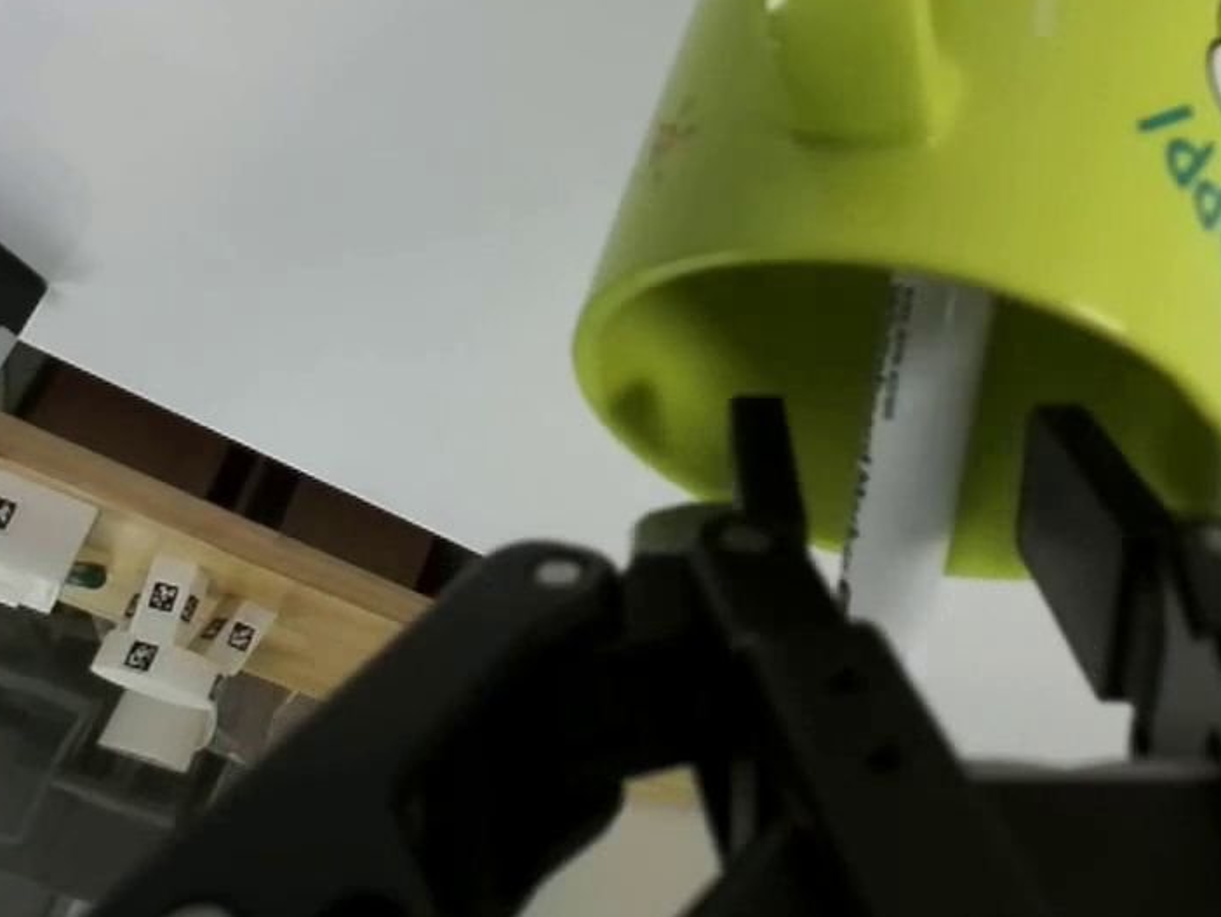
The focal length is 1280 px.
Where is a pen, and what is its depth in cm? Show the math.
Pixel: (924, 416)
Edges: (862, 457), (959, 477)
Size in the image = √((959 - 862)² + (477 - 457)²) = 99 px
True size ≈ 1.4 cm
Depth = focal length × true size / size in the image = 1280 × 1.4 / 99 = 18.1 cm
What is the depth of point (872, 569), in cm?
17.8
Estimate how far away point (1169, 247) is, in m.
0.138
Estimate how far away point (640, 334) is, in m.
0.188
